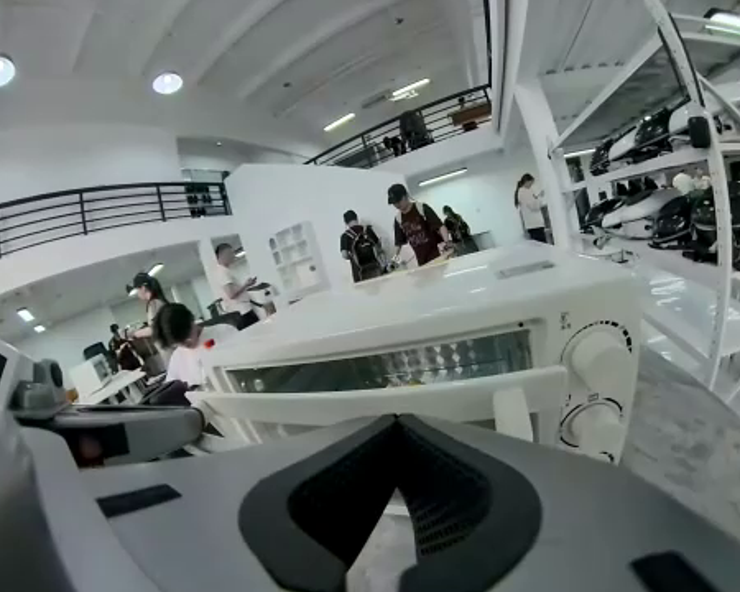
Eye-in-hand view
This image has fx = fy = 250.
The 3D distance between the spot at pixel 357,127 and the spot at pixel 433,83 comes to 6.5 feet.
From the spot at pixel 541,168 to the spot at pixel 540,137 it is 1.1 feet.
Comparing the spot at pixel 314,344 and the spot at pixel 540,137, the more distant object is the spot at pixel 540,137.
The spot at pixel 538,334 and the spot at pixel 222,163 sit about 20.6 feet from each other.
